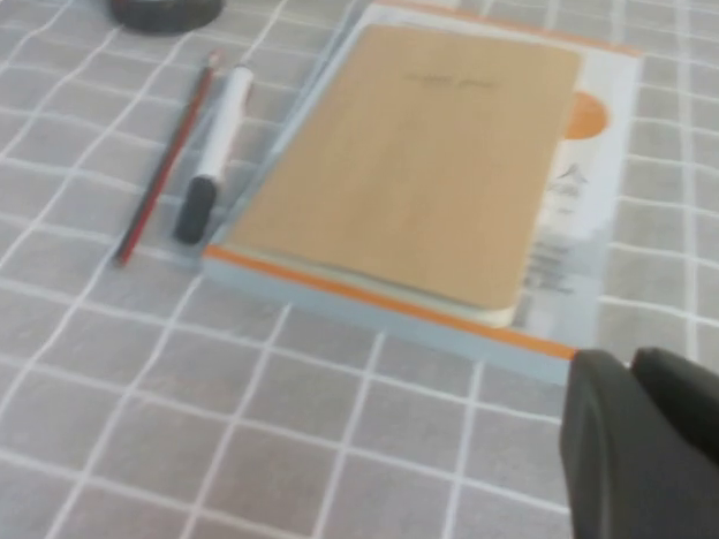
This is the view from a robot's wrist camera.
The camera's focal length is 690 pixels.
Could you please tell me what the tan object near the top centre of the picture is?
A tan notebook
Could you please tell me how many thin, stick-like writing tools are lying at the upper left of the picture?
There are two thin writing tools there.
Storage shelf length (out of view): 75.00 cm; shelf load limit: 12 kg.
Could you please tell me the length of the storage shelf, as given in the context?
75.00 cm
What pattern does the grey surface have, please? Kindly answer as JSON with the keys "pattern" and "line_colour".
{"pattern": "grid", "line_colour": "white"}
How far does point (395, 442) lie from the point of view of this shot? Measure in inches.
Estimated at 11.4in.
